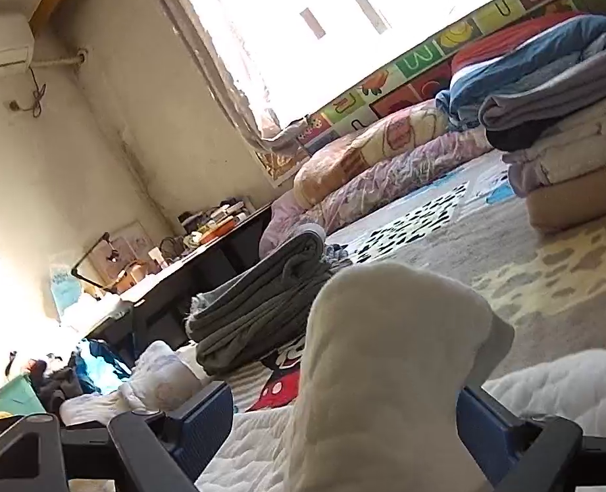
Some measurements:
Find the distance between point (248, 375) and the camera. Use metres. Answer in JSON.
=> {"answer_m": 0.62}
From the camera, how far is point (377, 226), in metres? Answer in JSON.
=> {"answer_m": 1.12}
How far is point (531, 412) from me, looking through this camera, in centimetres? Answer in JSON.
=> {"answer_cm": 20}
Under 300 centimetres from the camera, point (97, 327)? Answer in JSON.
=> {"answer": true}
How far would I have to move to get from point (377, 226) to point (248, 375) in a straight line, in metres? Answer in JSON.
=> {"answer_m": 0.60}
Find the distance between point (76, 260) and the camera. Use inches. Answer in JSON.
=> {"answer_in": 79}
